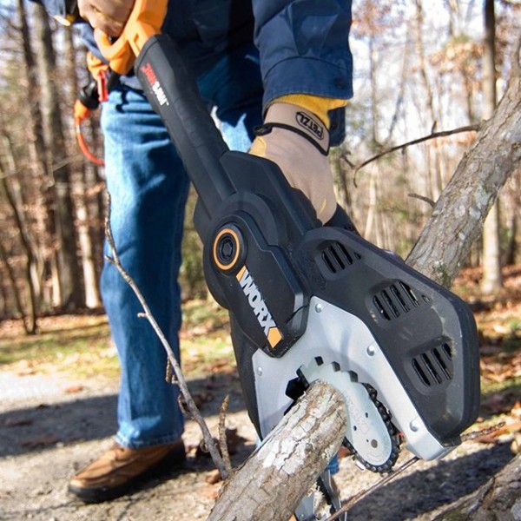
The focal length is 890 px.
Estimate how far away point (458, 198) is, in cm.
133.9
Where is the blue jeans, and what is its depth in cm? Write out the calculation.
Position in the image: (157, 237)
Opposite edges: (126, 445), (223, 56)
Apparent size = √((223 - 126)² + (445 - 56)²) = 401 px
Physical size ≈ 73.3 cm
Depth = focal length · physical size / apparent size = 890 · 73.3 / 401 = 162.7 cm
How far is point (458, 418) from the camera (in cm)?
98.5
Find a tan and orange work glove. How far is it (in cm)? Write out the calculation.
Position in the image: (300, 150)
Opposite edges: (277, 100), (330, 218)
Apparent size = √((330 - 277)² + (218 - 100)²) = 129 px
Physical size ≈ 17.9 cm
Depth = focal length · physical size / apparent size = 890 · 17.9 / 129 = 123.5 cm
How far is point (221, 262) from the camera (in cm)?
119.8
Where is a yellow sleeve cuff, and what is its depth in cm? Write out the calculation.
Position in the image: (313, 104)
Opposite edges: (274, 99), (344, 106)
Apparent size = √((344 - 274)² + (106 - 99)²) = 70 px
Physical size ≈ 9.9 cm
Depth = focal length · physical size / apparent size = 890 · 9.9 / 70 = 125.9 cm
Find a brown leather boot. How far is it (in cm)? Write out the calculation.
Position in the image: (122, 470)
Opposite edges: (69, 491), (183, 445)
Apparent size = √((183 - 69)² + (491 - 445)²) = 123 px
Physical size ≈ 22.1 cm
Depth = focal length · physical size / apparent size = 890 · 22.1 / 123 = 159.9 cm
